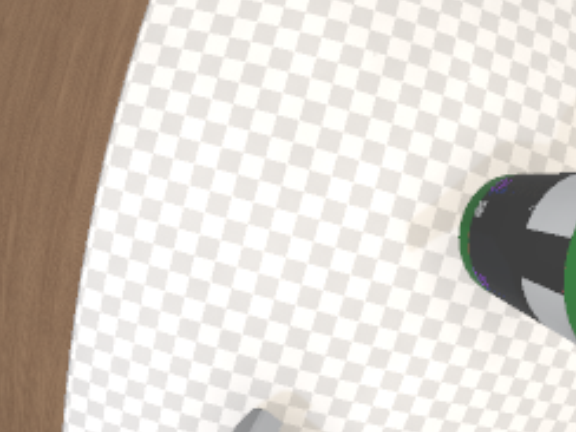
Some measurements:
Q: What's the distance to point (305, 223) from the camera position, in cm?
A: 23.5 centimeters
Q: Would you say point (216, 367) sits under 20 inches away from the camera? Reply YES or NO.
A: YES
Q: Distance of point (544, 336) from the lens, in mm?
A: 237 millimeters
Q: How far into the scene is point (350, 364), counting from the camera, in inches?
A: 9.4 inches
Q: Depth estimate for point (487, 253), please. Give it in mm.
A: 195 millimeters
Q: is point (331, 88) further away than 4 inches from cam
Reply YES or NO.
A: YES
